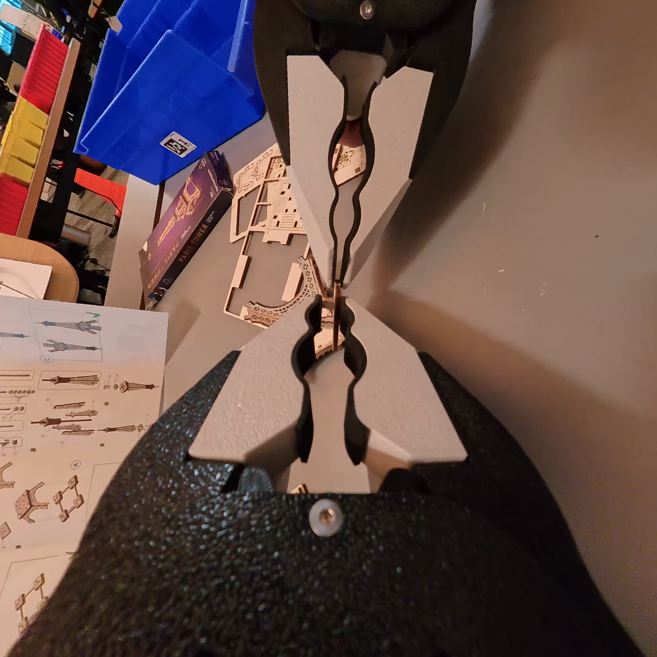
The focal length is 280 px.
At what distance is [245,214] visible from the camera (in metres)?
0.298

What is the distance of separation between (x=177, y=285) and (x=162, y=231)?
0.270 feet

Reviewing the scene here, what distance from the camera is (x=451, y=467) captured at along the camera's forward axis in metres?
0.062

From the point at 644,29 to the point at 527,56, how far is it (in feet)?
0.157

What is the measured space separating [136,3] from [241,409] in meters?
0.608

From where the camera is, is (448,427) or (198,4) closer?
(448,427)

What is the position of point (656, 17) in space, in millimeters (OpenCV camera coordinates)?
(154, -146, 130)

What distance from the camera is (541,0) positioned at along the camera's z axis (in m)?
0.162

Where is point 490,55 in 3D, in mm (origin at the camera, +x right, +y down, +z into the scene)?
(102, -171, 173)

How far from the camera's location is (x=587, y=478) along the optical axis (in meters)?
0.114

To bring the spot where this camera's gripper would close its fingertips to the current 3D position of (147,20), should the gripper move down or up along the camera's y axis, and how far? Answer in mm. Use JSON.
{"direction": "up", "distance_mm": 425}

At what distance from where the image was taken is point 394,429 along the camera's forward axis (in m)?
0.070

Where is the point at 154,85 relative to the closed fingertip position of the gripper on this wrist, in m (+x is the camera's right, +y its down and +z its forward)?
(-0.174, -0.229, 0.123)

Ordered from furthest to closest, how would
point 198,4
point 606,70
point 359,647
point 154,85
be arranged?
point 198,4
point 154,85
point 606,70
point 359,647

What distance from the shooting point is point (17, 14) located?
3.496 m

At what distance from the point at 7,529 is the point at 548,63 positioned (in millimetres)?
543

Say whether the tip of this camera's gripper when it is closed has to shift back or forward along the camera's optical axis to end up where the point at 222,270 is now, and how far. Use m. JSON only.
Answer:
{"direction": "forward", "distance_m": 0.150}

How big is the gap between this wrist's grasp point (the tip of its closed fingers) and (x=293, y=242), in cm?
11.7

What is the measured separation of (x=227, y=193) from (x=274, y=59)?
0.214m

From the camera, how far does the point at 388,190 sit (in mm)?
133

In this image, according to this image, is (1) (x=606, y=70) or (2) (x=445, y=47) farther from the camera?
(1) (x=606, y=70)

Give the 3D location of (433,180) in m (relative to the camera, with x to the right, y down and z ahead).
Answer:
(0.068, -0.096, 0.179)

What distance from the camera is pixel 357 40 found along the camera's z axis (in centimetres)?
12.0

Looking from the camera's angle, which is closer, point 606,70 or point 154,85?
point 606,70

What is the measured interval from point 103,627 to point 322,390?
0.161m

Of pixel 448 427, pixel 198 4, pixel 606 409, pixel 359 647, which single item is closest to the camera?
pixel 359 647

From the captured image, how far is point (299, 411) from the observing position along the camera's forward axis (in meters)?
0.075
